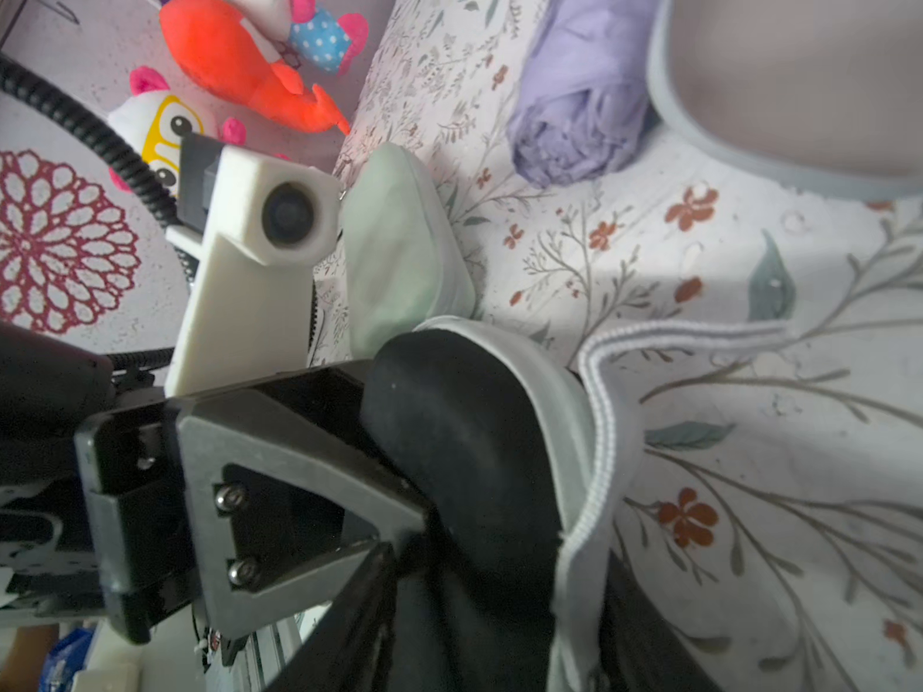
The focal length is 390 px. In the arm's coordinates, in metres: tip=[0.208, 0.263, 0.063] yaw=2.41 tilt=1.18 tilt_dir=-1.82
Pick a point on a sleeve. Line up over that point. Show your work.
Sleeve: pixel (469, 462)
Spot straight below the gripper: (492, 568)
Offset right in the image ≈ 0.012 m, after correcting for the viewing angle (in raw pixels, the point is left of the landing spot)
Offset up in the image ≈ 0.019 m
Image right, in the arm's axes = (cos(yaw), sin(yaw)) = (cos(2.41), sin(2.41)) = (-0.744, 0.668)
Image up, in the arm's axes = (-sin(yaw), cos(yaw)) = (-0.668, -0.744)
Move = offset right × image right + offset up × image up = 0.012 × (-0.744, 0.668) + 0.019 × (-0.668, -0.744) = (-0.022, -0.006) m
Target = tip + move = (0.208, 0.263) + (-0.022, -0.006) = (0.186, 0.257) m
Length of the move = √((-0.022)² + (-0.006)²) = 0.023 m
Lined up already (within 0.02 m)? 0.023 ≥ 0.02, so no
